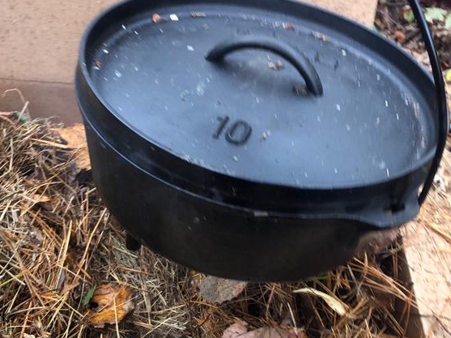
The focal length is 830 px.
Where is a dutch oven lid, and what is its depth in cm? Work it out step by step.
Position in the image: (257, 91)
Edges: (82, 54), (435, 125)
Apparent size = √((435 - 82)² + (125 - 54)²) = 360 px
True size ≈ 27.6 cm
Depth = focal length × true size / apparent size = 830 × 27.6 / 360 = 63.6 cm
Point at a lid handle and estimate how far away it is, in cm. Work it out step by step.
Position in the image: (279, 51)
Edges: (219, 42), (321, 79)
Apparent size = √((321 - 219)² + (79 - 42)²) = 109 px
True size ≈ 7.9 cm
Depth = focal length × true size / apparent size = 830 × 7.9 / 109 = 60.2 cm
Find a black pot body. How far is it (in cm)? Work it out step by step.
Position in the image: (219, 226)
Edges: (97, 187), (347, 260)
Apparent size = √((347 - 97)² + (260 - 187)²) = 260 px
True size ≈ 19.2 cm
Depth = focal length × true size / apparent size = 830 × 19.2 / 260 = 61.3 cm
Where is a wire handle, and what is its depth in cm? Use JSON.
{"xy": [414, 10], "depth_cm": 61.2}
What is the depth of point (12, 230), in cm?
81.2
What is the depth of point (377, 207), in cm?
58.0
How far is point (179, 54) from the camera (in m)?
0.67
